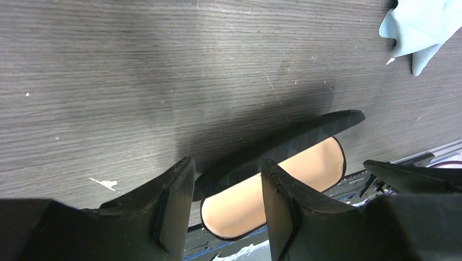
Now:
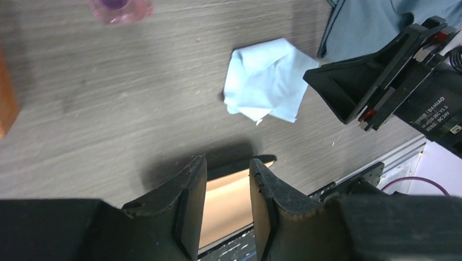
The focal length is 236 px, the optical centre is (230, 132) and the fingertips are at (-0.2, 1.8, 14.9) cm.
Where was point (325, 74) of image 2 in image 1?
out of view
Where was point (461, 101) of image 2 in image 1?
out of view
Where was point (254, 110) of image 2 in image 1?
[419, 37]
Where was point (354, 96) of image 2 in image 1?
out of view
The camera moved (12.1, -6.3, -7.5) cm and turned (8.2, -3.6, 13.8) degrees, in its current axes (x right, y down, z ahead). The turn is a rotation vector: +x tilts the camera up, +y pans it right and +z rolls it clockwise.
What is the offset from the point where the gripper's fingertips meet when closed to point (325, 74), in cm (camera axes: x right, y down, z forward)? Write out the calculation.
Same point in image 1: out of view, so can't triangulate
Depth by eye ≈ 25.3 cm
Right of the camera = (x - centre x) * depth / focal length = (325 - 230) * 25.3 / 236 = 10.2 cm
Down from the camera = (y - centre y) * depth / focal length = (74 - 132) * 25.3 / 236 = -6.2 cm
From the fingertips = (right, down, depth) - fingertips = (10.2, -6.2, 25.3) - (-0.2, 1.8, 14.9) = (10.4, -8.0, 10.4) cm
Between the fingers? no
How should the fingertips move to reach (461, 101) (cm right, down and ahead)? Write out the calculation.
Same point in image 1: out of view, so can't triangulate
Depth by eye ≈ 17.8 cm
Right of the camera ≈ 17.6 cm
Down from the camera ≈ -2.3 cm
From the fingertips = (right, down, depth) - fingertips = (17.6, -2.3, 17.8) - (-0.2, 1.8, 14.9) = (17.8, -4.1, 2.9) cm
Between the fingers? no
